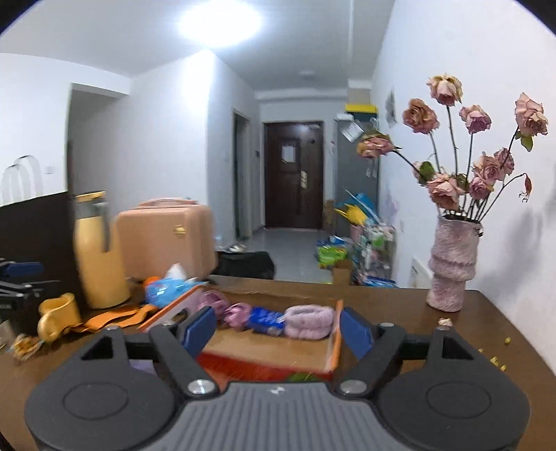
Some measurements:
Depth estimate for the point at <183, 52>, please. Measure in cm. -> 226.9 centimeters
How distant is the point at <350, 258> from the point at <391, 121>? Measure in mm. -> 1469 millimeters
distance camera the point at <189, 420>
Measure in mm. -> 43 millimeters
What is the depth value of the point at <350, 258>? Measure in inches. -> 106.6 inches
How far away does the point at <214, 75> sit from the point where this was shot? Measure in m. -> 2.579 meters
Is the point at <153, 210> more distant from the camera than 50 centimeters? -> yes
